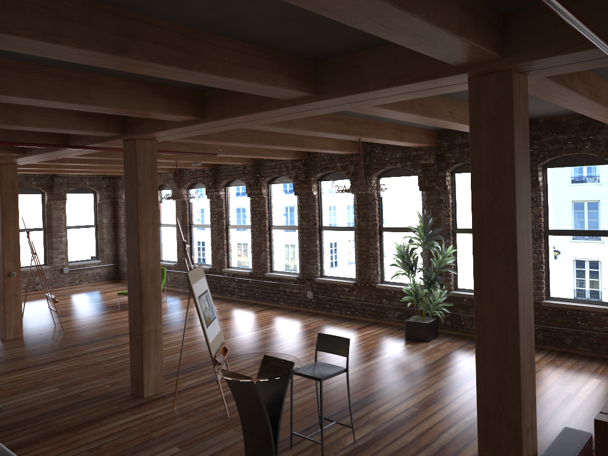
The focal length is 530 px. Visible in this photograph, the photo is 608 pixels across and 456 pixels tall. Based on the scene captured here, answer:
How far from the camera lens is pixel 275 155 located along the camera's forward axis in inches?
396

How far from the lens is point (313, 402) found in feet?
19.5

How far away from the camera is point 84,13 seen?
274cm

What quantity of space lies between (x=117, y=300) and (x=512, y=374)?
11.2 meters

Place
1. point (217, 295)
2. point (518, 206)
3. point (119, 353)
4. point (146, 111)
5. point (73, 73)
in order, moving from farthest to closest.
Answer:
1. point (217, 295)
2. point (119, 353)
3. point (146, 111)
4. point (73, 73)
5. point (518, 206)

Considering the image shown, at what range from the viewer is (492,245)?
134 inches

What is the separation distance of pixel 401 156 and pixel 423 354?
135 inches

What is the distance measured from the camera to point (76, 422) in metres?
5.61

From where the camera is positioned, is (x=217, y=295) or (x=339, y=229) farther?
(x=217, y=295)

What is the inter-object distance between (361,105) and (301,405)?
346cm

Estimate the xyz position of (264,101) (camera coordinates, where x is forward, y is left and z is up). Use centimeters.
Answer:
(458, 34, 89)

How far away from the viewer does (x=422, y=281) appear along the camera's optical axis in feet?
27.7

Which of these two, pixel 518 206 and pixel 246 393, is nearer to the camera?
pixel 518 206

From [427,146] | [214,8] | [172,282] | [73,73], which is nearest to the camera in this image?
[214,8]

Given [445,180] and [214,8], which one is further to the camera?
[445,180]

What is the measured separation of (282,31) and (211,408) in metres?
4.31

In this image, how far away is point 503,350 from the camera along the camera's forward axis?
3.37 meters

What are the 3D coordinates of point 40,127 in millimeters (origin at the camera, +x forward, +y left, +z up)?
(5407, 2707, 785)

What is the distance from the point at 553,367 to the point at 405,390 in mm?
2180

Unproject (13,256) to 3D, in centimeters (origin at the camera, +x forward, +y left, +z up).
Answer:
(928, 512, -93)

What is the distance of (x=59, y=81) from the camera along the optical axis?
410cm

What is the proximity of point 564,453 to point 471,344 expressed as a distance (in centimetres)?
475

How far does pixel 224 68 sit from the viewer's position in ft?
11.3
